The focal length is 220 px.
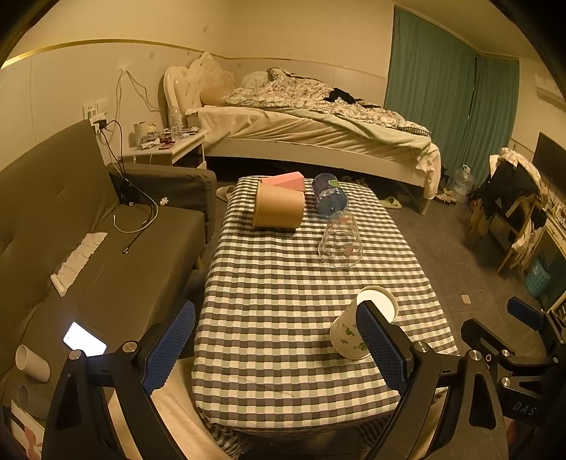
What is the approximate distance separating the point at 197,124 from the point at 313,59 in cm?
190.1

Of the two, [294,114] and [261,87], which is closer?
[294,114]

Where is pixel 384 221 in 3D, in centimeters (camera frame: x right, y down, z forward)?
(26.8, -5.2, 48.5)

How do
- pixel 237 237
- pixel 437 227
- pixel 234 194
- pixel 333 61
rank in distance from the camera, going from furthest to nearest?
1. pixel 333 61
2. pixel 437 227
3. pixel 234 194
4. pixel 237 237

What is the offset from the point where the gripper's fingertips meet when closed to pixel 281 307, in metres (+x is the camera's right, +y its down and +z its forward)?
(0.010, 0.057, 0.166)

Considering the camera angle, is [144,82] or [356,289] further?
[144,82]

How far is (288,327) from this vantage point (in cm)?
27.3

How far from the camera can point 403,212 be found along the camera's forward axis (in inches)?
60.83

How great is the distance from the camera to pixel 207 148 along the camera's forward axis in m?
1.414

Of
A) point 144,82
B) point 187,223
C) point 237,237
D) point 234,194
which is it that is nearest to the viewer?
point 237,237

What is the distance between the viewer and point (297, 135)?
4.383 ft

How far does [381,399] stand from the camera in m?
0.193

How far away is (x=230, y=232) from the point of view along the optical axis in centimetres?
40.5

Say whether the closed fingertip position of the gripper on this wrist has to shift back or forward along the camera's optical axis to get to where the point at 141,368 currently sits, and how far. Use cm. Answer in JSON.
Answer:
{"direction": "back", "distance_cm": 7.3}

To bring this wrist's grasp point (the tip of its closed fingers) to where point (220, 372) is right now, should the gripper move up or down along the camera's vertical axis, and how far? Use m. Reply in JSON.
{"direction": "down", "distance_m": 0.118}

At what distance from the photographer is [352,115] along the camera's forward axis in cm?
127.7

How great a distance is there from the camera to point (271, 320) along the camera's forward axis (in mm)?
279

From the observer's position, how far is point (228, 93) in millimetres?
1408

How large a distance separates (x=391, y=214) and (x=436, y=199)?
0.948 metres

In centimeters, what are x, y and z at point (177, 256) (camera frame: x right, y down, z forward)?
(-31.4, 4.5, 65.4)

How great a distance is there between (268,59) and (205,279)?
8.966ft

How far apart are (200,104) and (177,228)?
132.1cm

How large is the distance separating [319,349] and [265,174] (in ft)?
5.716

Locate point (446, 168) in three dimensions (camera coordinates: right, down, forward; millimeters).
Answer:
(2707, -1163, 2487)

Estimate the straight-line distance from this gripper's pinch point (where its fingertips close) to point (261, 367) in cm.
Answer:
15.1

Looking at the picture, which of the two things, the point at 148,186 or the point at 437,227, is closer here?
the point at 148,186

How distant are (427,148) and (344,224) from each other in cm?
140.0
